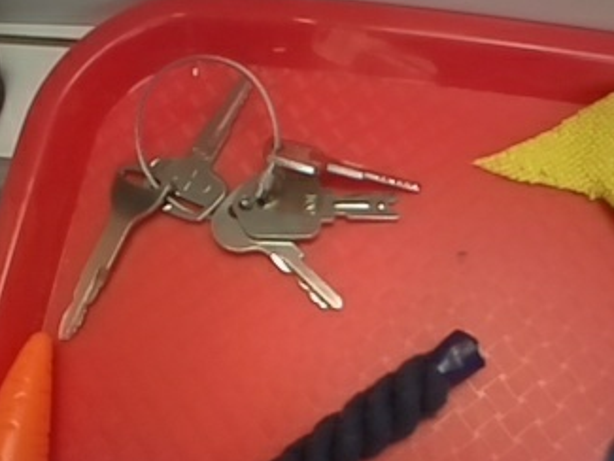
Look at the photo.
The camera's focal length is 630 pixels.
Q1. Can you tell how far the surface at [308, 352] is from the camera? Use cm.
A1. about 18.2 cm

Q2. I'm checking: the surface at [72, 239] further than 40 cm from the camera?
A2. no

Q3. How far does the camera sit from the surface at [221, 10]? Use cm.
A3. about 21.1 cm

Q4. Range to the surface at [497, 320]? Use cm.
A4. about 17.8 cm

